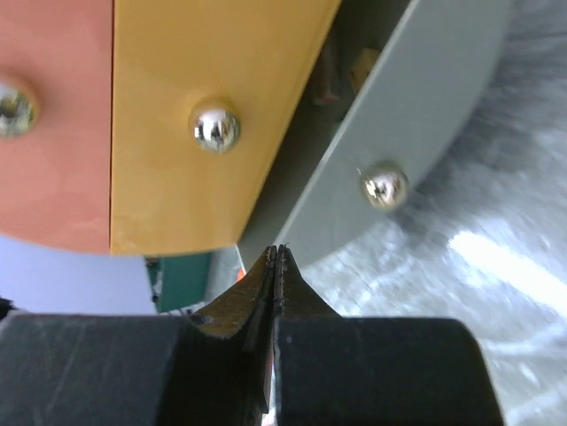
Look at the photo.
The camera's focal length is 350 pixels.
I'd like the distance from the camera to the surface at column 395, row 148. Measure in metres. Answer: 0.166 metres, roughly.
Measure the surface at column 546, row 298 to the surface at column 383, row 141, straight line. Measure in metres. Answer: Best guess: 0.109 metres.
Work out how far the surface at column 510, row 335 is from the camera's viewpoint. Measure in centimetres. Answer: I'd say 18.1 centimetres.
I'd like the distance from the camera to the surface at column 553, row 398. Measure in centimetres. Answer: The depth is 16.6 centimetres.
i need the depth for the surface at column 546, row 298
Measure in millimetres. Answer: About 166 millimetres.
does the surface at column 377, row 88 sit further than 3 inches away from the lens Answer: Yes
